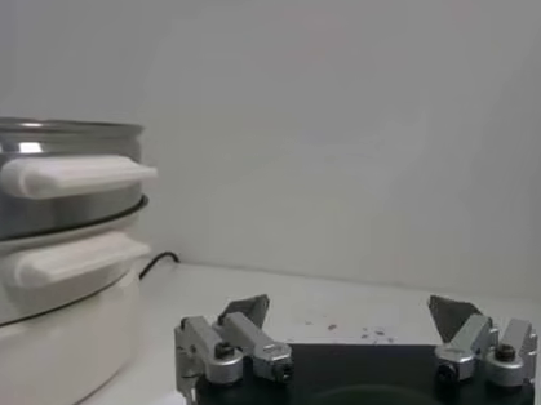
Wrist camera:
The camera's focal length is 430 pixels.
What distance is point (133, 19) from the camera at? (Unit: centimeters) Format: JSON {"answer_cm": 67.7}
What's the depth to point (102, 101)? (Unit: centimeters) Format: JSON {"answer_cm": 71.7}
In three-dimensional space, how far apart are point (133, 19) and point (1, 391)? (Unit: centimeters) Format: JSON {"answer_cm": 54.1}
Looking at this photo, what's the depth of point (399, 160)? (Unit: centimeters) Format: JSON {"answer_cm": 57.9}
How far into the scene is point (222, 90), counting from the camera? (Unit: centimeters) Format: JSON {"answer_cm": 64.8}
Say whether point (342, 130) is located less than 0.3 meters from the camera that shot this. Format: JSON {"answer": false}
